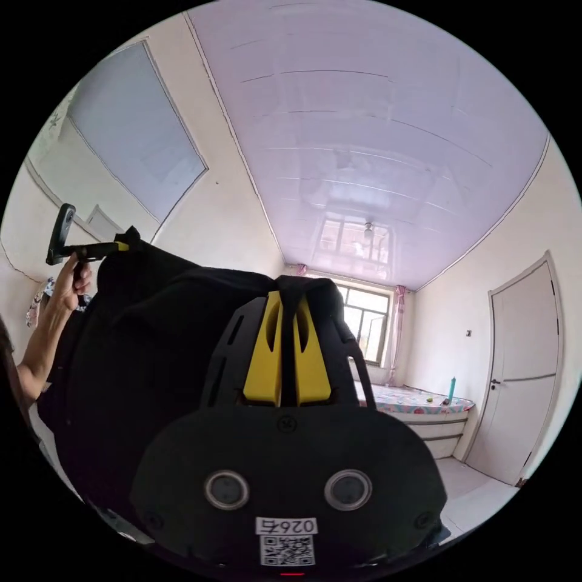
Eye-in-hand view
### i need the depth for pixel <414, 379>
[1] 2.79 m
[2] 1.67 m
1

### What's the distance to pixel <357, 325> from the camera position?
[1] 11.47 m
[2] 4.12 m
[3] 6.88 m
2

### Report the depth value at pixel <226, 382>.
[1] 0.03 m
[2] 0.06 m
2

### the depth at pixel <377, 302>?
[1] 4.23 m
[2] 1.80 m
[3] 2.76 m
1

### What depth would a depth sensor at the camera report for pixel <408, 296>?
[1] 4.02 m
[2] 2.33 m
1

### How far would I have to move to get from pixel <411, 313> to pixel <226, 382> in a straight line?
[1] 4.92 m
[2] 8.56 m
1

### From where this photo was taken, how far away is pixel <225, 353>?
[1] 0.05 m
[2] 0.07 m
2

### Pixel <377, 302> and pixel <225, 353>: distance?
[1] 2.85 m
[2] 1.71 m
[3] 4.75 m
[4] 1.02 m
3

